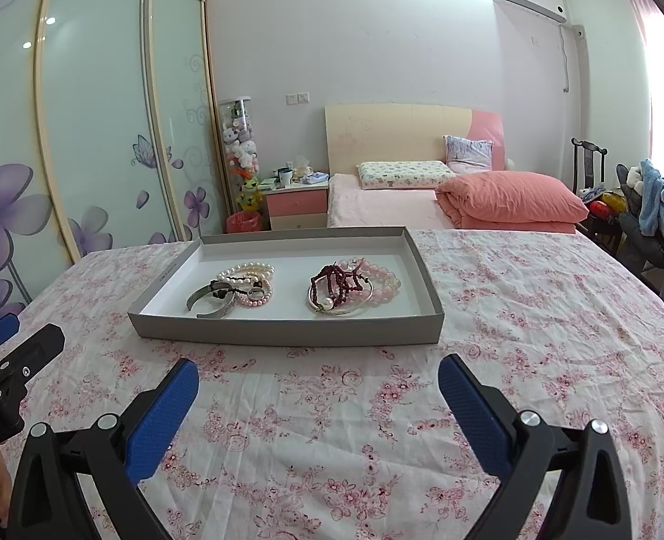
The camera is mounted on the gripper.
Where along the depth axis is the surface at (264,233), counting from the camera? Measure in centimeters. 43.1 centimeters.
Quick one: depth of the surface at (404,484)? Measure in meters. 0.142 meters.
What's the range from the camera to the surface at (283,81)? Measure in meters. 1.882 meters.
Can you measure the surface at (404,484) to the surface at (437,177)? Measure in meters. 1.862 meters.
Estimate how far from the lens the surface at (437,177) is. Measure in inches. 68.0 inches.
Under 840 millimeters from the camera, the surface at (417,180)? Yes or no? No.
